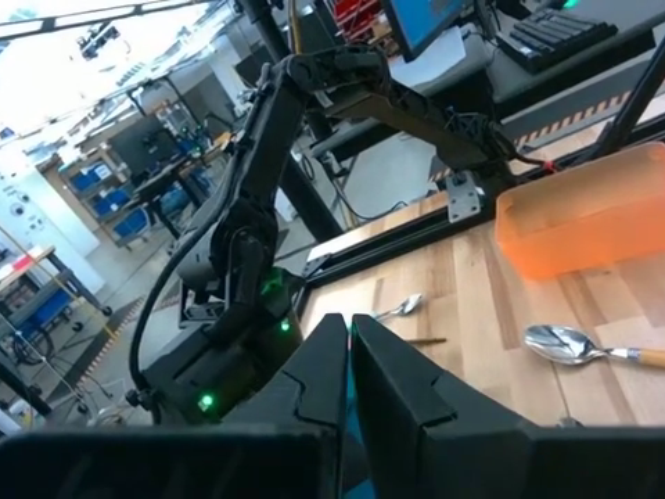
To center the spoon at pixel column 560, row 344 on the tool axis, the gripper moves 226 mm to the right and 168 mm down.
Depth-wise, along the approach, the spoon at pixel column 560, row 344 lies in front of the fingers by 269 mm.
